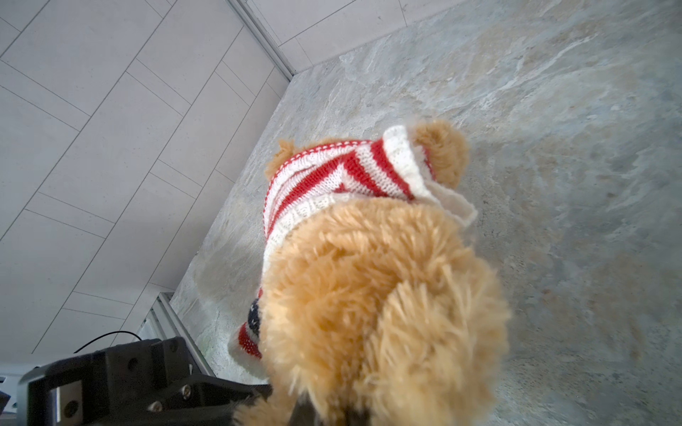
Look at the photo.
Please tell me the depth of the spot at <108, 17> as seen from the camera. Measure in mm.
509 millimeters.
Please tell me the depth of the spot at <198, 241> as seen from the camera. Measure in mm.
695 millimeters.
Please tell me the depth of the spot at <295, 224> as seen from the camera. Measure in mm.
116 millimeters.
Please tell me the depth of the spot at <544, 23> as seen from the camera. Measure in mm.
307 millimeters.
